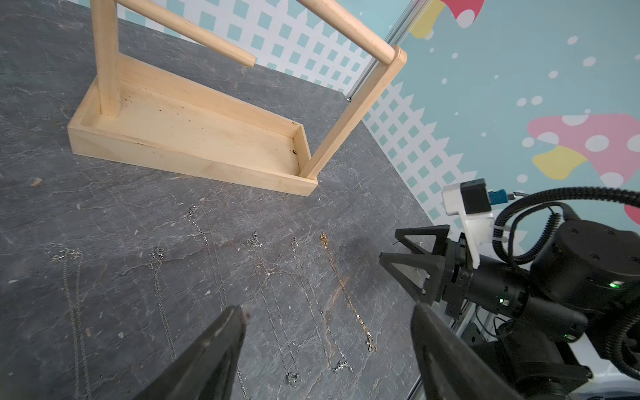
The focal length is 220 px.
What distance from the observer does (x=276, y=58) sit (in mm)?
634

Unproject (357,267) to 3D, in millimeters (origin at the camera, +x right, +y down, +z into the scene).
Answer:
(60, 118, 384)

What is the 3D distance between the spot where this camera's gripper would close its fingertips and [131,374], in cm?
19.5

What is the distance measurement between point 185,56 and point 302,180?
34.1 centimetres

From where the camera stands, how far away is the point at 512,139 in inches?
22.45

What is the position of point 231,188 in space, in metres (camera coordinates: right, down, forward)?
(-0.134, -0.008, 0.328)

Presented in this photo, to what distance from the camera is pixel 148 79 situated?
1.077 feet

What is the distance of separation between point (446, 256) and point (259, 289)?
0.239 meters

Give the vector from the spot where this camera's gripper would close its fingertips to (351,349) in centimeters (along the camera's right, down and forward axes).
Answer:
(3.7, 14.1, 19.8)

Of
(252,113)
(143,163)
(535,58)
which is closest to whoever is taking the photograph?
(143,163)

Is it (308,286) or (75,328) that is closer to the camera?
(75,328)

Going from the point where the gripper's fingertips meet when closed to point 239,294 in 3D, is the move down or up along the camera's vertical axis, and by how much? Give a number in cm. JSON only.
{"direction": "down", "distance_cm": 5.7}

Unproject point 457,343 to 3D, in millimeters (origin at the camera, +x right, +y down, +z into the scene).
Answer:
(43, 45, 72)

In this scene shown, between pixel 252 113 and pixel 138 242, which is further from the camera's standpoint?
pixel 252 113

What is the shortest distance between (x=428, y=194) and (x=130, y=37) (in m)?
0.801

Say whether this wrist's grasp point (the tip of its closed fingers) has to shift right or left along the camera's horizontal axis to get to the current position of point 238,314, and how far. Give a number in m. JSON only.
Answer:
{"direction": "left", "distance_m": 0.035}

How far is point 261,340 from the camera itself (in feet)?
0.797

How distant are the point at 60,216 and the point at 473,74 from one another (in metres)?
0.846

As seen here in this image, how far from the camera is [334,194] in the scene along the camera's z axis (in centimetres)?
46.1

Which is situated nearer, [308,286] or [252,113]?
[308,286]

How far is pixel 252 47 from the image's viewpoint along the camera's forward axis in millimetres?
580

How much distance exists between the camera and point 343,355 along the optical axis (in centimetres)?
28.4

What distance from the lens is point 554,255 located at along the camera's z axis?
0.723 ft

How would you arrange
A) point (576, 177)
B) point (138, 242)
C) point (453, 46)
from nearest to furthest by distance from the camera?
point (138, 242), point (576, 177), point (453, 46)

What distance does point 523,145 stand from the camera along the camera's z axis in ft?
1.824

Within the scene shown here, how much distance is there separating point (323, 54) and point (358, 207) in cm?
49.1

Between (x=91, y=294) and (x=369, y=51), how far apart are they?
336 millimetres
